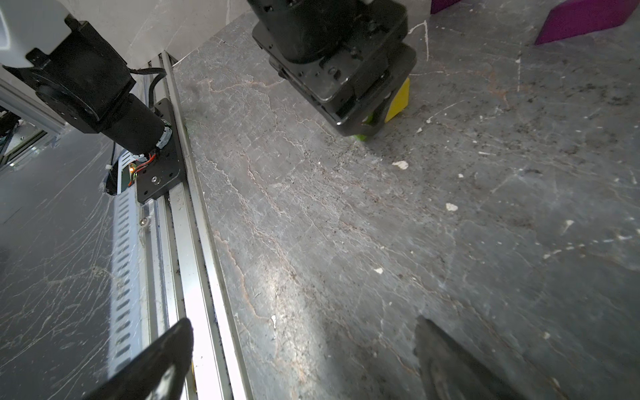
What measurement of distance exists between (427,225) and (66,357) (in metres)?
0.37

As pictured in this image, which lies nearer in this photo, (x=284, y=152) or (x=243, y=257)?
(x=243, y=257)

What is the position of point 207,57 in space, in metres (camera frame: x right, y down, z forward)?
(-0.196, -0.258, 0.435)

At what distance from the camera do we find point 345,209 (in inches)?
7.85

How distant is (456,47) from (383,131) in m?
0.12

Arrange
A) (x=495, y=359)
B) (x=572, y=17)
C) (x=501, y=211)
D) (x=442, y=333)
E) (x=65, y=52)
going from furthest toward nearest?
(x=65, y=52) → (x=572, y=17) → (x=501, y=211) → (x=495, y=359) → (x=442, y=333)

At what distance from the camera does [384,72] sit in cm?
14.7

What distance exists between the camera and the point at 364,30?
0.439 ft

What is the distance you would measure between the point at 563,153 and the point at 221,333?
29.2 centimetres

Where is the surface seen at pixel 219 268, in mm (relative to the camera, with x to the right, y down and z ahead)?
(-86, 62, 218)

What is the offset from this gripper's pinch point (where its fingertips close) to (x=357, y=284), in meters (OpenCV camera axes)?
(0.036, 0.009, 0.075)

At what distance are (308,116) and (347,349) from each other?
221 mm

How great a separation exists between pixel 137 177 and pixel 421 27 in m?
0.41

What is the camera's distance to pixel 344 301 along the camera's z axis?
0.551 feet

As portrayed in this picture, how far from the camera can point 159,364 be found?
7.2 cm

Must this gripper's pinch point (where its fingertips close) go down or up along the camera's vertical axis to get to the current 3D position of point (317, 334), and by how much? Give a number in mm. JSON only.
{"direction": "down", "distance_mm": 41}

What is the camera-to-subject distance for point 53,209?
36.9 centimetres

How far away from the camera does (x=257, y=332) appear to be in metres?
0.18

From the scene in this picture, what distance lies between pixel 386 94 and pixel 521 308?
5.82 inches

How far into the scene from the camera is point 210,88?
0.38 meters

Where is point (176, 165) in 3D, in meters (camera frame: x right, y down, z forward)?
(-0.174, -0.043, 0.296)

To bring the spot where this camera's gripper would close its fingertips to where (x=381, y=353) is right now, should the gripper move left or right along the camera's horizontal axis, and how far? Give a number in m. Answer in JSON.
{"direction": "right", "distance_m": 0.047}

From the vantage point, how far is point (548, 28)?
0.638 feet

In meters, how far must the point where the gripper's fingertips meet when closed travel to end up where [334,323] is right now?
0.08

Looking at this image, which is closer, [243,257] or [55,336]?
[243,257]

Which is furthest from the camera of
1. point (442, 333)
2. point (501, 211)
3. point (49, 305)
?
point (49, 305)

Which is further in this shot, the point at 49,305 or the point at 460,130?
the point at 49,305
